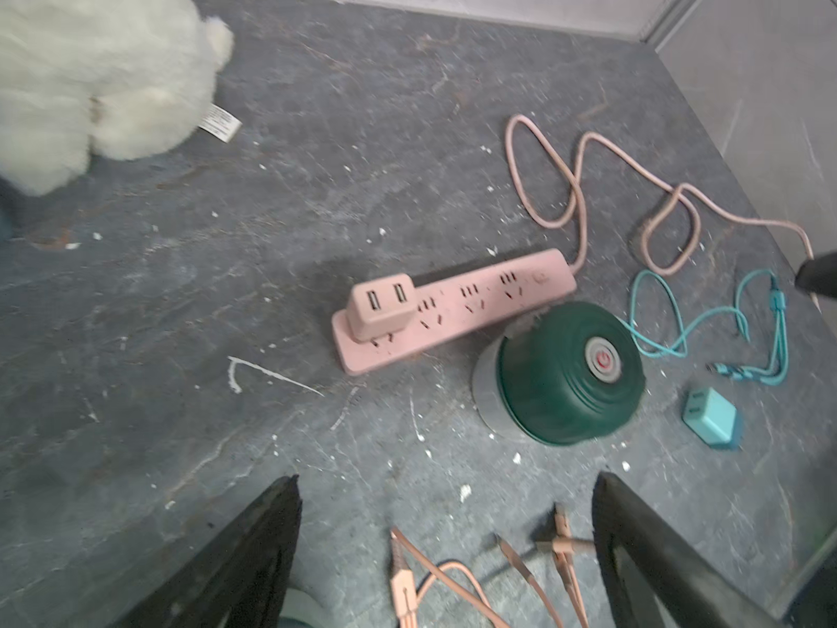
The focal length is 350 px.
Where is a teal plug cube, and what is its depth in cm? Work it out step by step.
Location: (709, 413)
Edges: (698, 435), (731, 403)
Span in the image = sqrt((731 - 698)^2 + (435 - 403)^2) = 46 px
Physical span ≈ 4.6 cm
Depth = focal length * physical span / span in the image = 350 * 4.6 / 46 = 35.0 cm
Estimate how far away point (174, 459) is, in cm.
21.9
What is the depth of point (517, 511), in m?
0.275
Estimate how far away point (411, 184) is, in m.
0.355
